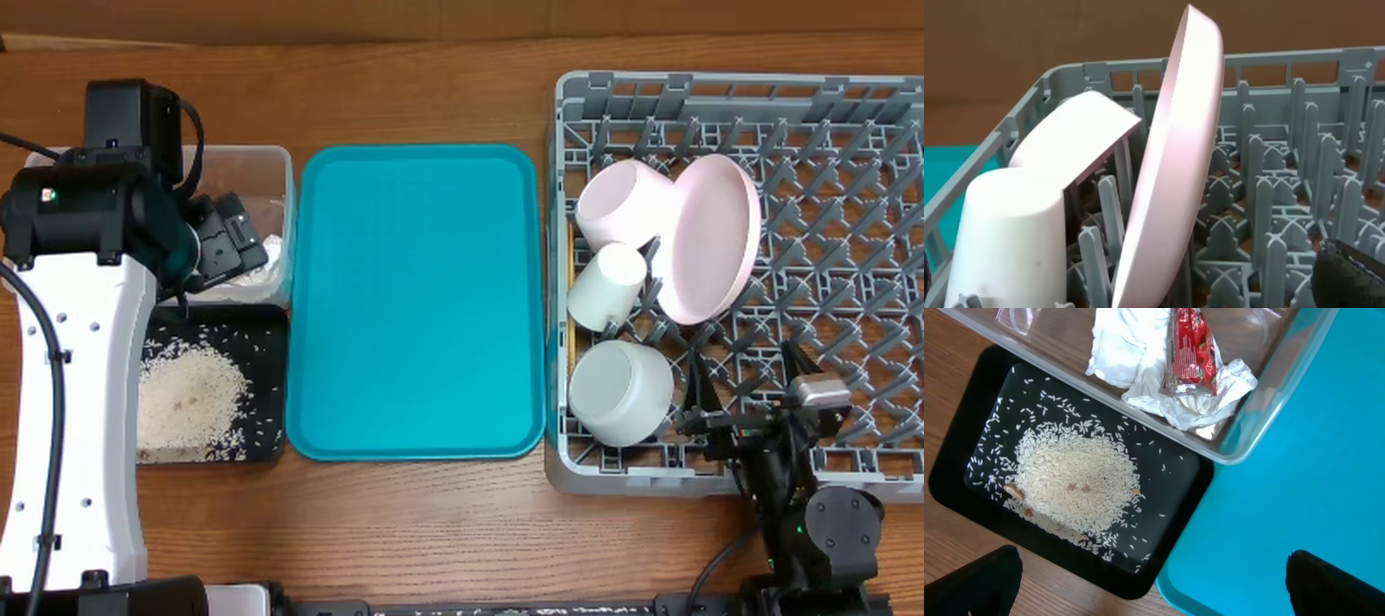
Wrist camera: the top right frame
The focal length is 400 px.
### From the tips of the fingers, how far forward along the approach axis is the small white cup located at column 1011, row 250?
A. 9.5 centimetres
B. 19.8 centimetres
A.

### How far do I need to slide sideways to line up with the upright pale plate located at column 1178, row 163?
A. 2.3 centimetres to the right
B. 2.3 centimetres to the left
A.

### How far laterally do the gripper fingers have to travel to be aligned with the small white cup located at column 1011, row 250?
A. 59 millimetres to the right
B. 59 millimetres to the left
B.

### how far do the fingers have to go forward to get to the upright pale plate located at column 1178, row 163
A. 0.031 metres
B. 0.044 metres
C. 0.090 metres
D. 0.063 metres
D.

